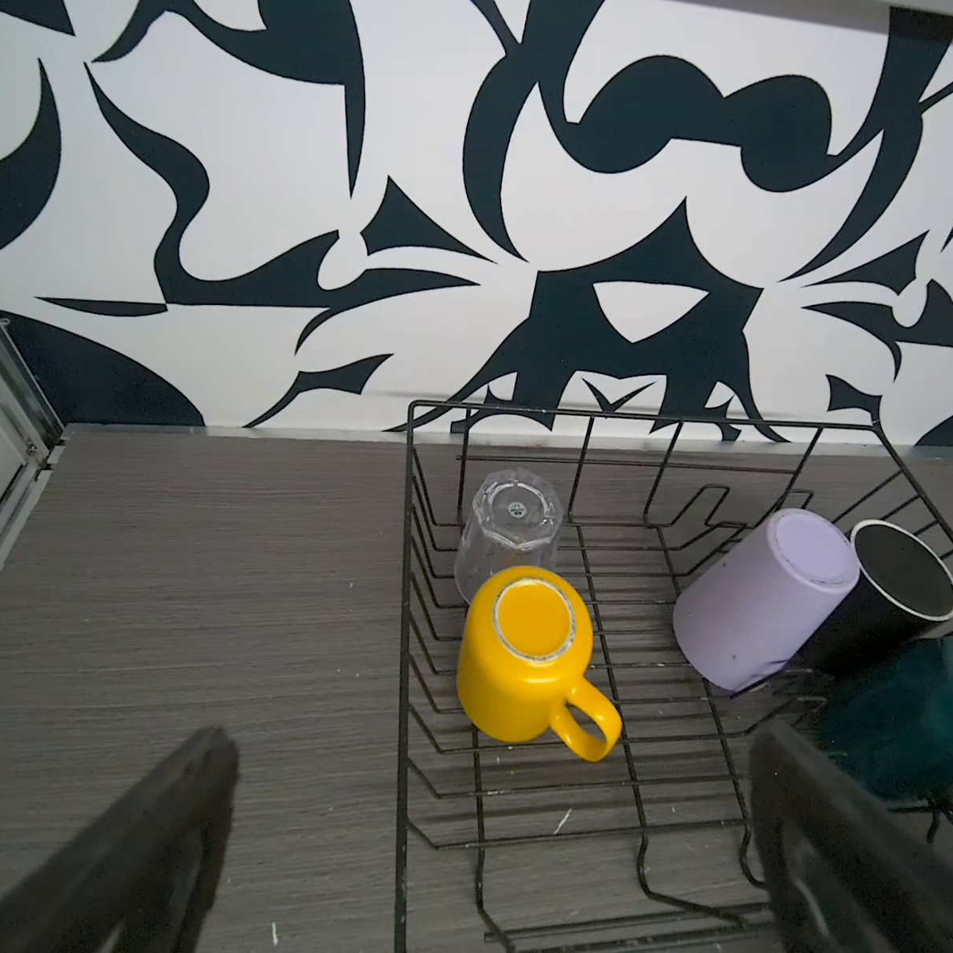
<question>State whether the yellow mug at (527, 643) appears left or right of the gripper.</question>
<answer>right</answer>
<question>Work out how far the green mug at (935, 719) is from the camera's viewpoint. Use m.</question>
<answer>~0.326 metres</answer>
<question>Where's the green mug at (935, 719) relative to the claw, left or right?</question>
<answer>right</answer>
<question>How far does the arm still need to advance before the fingertips are even with the black dish rack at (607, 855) (m)?</question>
<answer>~0.141 metres</answer>
<question>how much do we translate the arm in the plane normal to the approach direction to target the black dish rack
Use m.</question>
<answer>right: 0.083 metres / down: 0.292 metres</answer>
